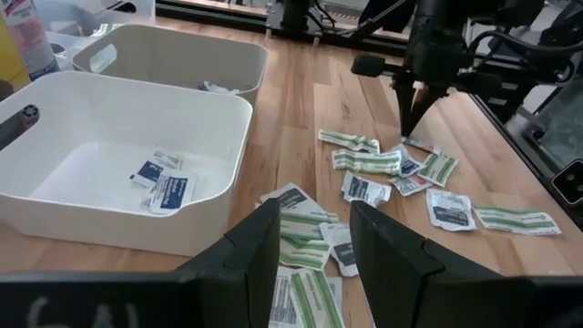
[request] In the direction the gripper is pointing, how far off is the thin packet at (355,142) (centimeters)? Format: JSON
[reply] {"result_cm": 28.9}
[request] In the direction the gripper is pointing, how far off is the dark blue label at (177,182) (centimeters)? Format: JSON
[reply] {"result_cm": 16.8}
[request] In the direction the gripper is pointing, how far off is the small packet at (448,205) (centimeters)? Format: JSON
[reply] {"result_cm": 20.3}
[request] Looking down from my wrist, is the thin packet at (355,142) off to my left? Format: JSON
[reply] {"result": false}
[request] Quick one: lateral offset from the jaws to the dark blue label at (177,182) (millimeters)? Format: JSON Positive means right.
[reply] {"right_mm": -124}
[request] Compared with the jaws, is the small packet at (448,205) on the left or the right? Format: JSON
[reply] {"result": "right"}
